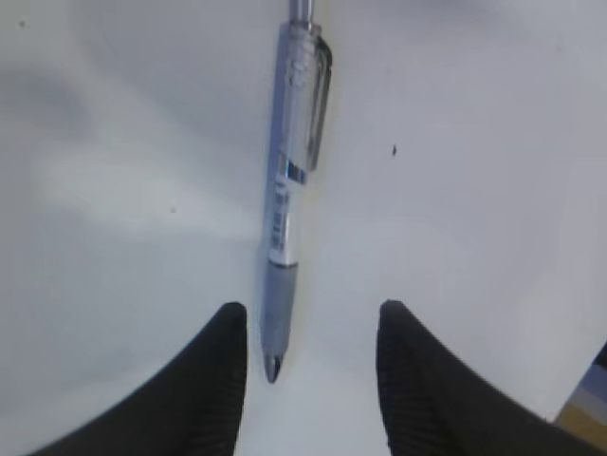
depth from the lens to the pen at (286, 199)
16.9 cm
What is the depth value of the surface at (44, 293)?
17.9 cm
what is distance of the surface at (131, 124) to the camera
16.2 cm
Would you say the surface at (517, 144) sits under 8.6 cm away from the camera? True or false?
false
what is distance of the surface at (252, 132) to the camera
16.7 cm
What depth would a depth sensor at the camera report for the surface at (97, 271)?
17.8 cm
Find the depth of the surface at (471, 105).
17.0 cm
